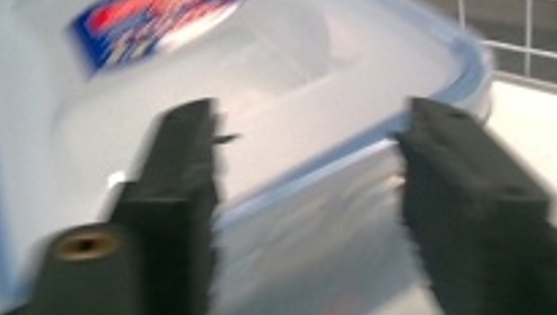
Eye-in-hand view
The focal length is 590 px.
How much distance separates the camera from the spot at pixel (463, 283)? 8.7 cm.
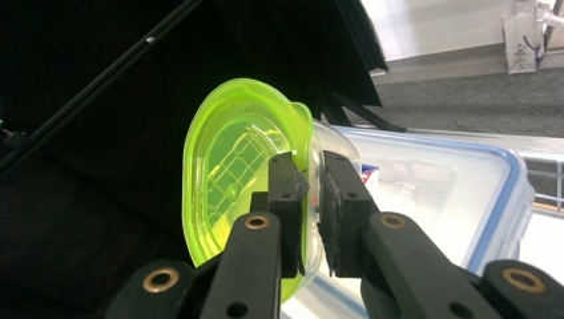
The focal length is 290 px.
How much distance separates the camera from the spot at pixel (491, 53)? 143.2 cm.
